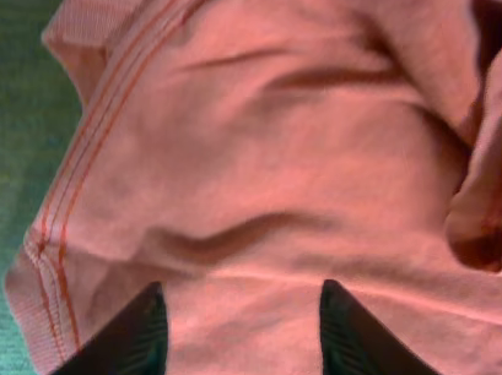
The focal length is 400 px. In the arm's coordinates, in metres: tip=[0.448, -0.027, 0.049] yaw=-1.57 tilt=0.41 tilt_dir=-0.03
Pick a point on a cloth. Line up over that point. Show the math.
Cloth: at (359, 125)
Going straight down, the gripper lands at: (242, 248)
Offset right in the picture ≈ 0.041 m
Offset up in the picture ≈ 0.044 m
Picture right, in the arm's axes = (cos(yaw), sin(yaw)) = (cos(-1.57), sin(-1.57)) = (0.001, -1.000)
Picture up, in the arm's axes = (-sin(yaw), cos(yaw)) = (1.000, 0.001)
Move = offset right × picture right + offset up × picture up = 0.041 × (0.001, -1.000) + 0.044 × (1.000, 0.001) = (0.044, -0.041) m
Goal = tip + move = (0.448, -0.027) + (0.044, -0.041) = (0.492, -0.068) m
Length of the move = √(0.044² + (-0.041)²) = 0.060 m
Lined up already (within 0.02 m)? 0.060 ≥ 0.02, so no
